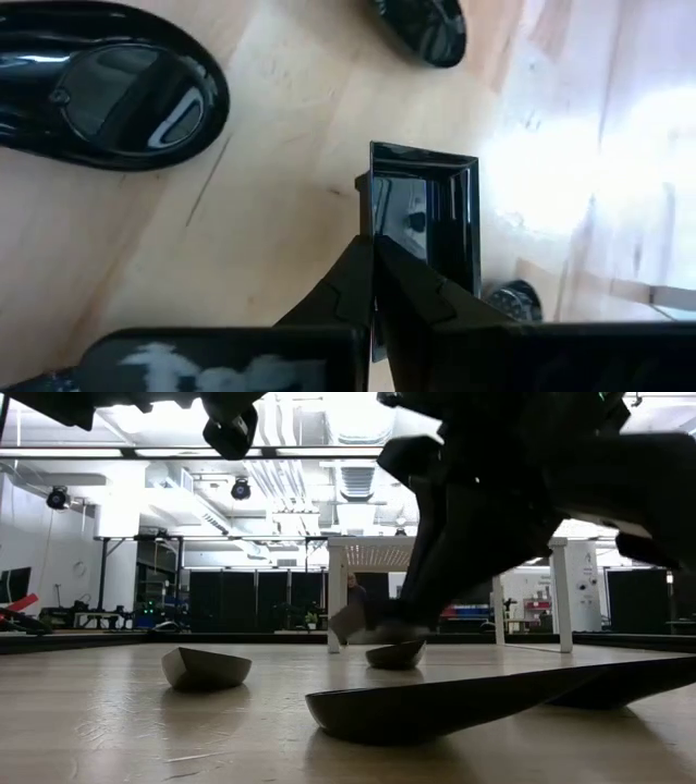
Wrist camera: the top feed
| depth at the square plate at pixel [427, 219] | 13.5 centimetres |
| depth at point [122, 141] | 10.5 centimetres |
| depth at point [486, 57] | 19.6 centimetres |
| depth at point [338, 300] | 6.6 centimetres |
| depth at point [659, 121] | 28.9 centimetres |
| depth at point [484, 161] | 19.0 centimetres |
